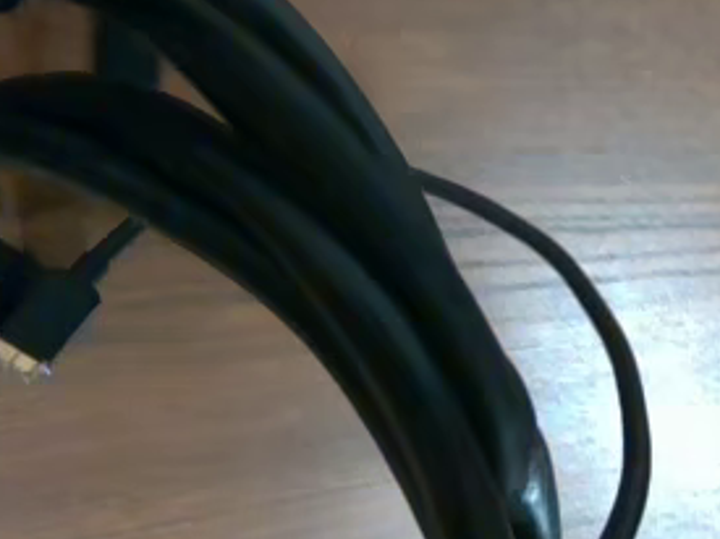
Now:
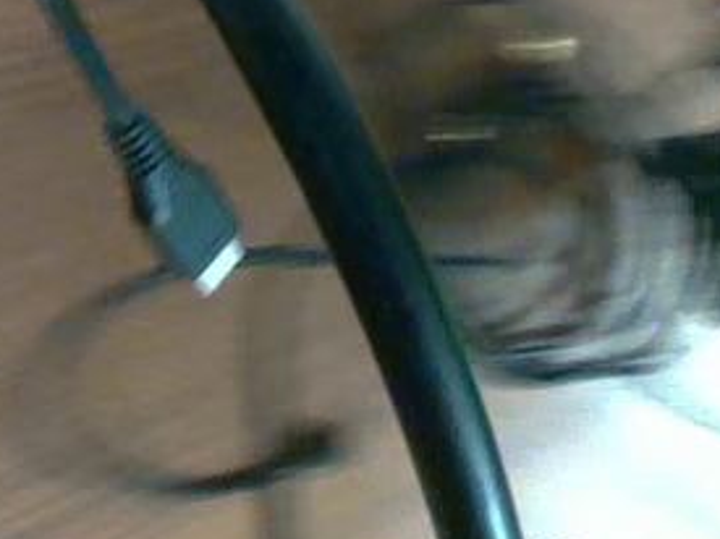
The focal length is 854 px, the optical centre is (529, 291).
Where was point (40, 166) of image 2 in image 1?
out of view
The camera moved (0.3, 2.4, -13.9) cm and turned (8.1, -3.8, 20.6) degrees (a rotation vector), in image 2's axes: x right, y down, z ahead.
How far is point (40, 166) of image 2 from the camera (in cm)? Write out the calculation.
Match in image 1: out of view, so can't triangulate
Estimated depth ≈ 32.0 cm
